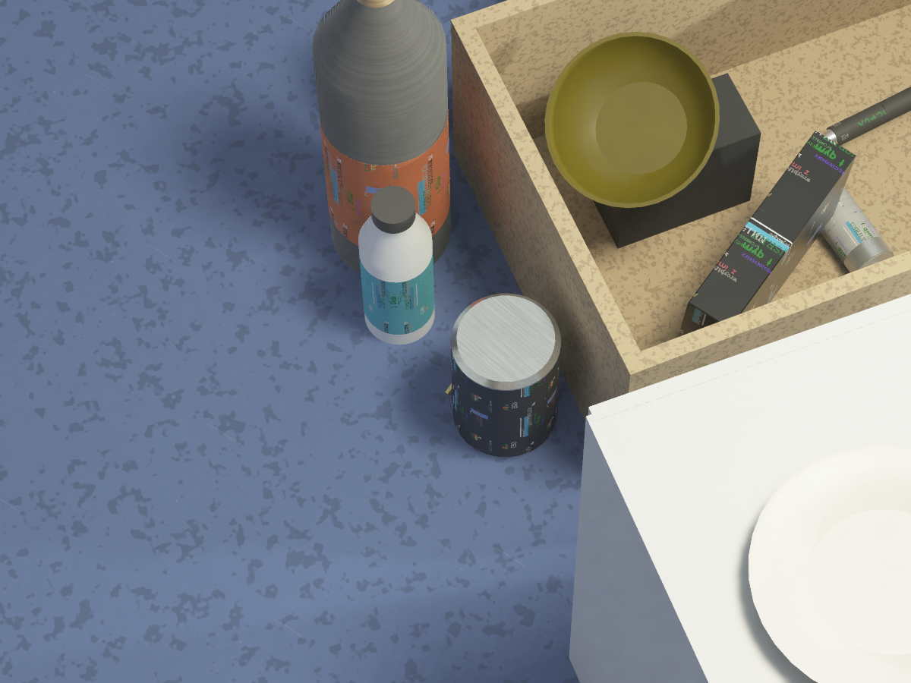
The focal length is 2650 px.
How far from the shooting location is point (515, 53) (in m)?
1.871

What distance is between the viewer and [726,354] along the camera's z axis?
1.725m

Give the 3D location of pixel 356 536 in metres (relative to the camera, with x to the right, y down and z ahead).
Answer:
(-0.068, 0.134, 1.828)

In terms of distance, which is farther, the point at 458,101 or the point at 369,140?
the point at 458,101

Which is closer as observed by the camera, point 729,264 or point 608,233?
point 729,264

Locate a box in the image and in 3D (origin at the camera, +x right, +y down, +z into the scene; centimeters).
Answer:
(773, 236), at (21.5, -7.1, 179.6)

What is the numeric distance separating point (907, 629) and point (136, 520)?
2.071ft

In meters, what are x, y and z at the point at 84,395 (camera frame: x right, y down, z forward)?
(-0.263, 0.038, 1.883)

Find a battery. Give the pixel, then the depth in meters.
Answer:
(855,236), 1.897 meters

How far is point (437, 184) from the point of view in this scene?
72.63 inches

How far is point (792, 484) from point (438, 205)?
50.9 cm

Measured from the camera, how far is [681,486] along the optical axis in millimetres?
1449

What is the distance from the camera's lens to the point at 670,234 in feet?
6.356

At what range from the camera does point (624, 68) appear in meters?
1.853

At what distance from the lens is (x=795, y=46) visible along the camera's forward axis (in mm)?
2015

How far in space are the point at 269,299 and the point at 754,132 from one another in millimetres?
368

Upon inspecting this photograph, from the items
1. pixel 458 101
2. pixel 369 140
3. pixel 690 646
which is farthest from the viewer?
pixel 458 101

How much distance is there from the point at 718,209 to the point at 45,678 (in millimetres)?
591

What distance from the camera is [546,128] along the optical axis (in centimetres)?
183.9
